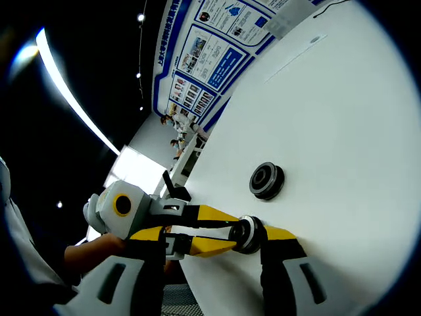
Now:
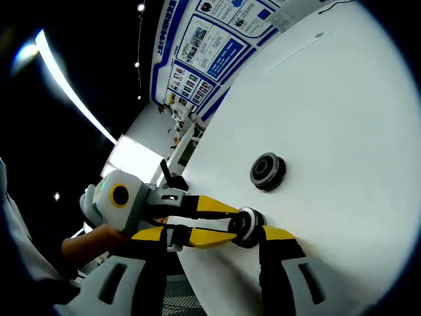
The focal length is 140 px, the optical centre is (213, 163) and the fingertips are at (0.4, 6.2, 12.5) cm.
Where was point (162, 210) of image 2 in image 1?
[164, 219]
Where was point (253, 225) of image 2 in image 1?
[252, 233]
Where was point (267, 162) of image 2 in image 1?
[265, 171]
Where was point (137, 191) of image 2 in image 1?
[140, 201]
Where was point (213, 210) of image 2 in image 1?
[213, 219]
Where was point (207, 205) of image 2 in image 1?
[208, 214]
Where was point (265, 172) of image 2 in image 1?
[263, 182]
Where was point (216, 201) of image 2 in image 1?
[216, 210]
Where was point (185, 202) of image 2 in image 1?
[186, 211]
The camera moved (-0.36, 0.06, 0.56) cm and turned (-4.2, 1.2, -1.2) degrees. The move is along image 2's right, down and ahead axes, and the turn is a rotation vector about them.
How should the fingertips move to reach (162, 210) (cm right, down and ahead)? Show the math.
In image 1: (164, 219)
Lens distortion: small
With the camera's turn undone = (164, 219) rotated by (4.2, -1.2, 1.2) degrees = (161, 207)
Shift in y = 207 - 210 = -3 px, too small to triangulate
Depth ≈ 16.1 cm
Right of the camera ≈ -6.4 cm
Down from the camera ≈ 5.9 cm
From the fingertips = (right, down, depth) - fingertips = (-6.4, 5.9, 16.1) - (0.4, 6.2, 12.5) = (-6.8, -0.3, 3.6) cm
Between the fingers? no
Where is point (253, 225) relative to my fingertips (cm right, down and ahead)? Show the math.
In image 1: (252, 233)
Lens distortion: too large to triangulate
Depth ≈ 11.7 cm
Right of the camera ≈ 3.7 cm
Down from the camera ≈ 5.8 cm
From the fingertips = (right, down, depth) - fingertips = (3.7, 5.8, 11.7) - (0.4, 6.2, 12.5) = (3.3, -0.4, -0.8) cm
Between the fingers? maybe
